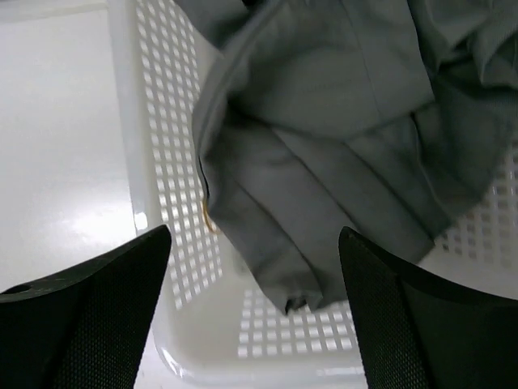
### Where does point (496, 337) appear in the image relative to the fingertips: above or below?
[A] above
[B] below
B

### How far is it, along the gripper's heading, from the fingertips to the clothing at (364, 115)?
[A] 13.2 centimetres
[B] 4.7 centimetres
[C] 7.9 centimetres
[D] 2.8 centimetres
A

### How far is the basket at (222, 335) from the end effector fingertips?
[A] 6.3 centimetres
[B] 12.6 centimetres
B

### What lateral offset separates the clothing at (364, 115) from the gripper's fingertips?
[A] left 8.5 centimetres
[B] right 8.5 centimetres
B

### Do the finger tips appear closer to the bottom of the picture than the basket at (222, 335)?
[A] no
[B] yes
A

